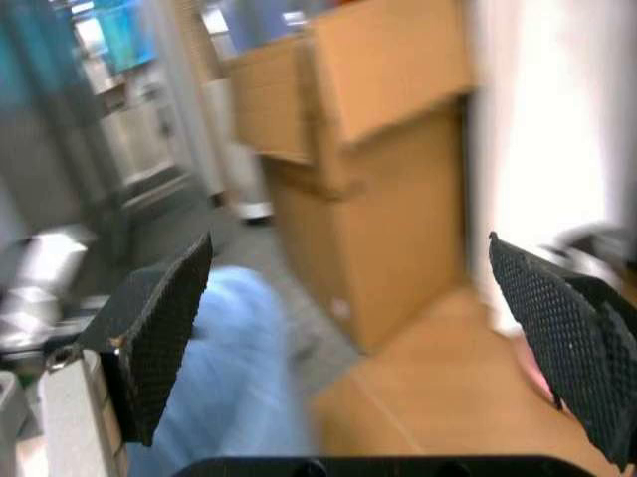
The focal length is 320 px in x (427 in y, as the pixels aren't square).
The distance between the camera and the surface at x=140, y=293 comes out to 8.5 centimeters.
The distance separating the surface at x=442, y=319 and the surface at x=466, y=391 is roughly 16.9 centimeters.
The z-distance from the camera to the surface at x=555, y=59 is 51.5 centimeters.
The surface at x=382, y=111 is at a depth of 59.6 centimeters.
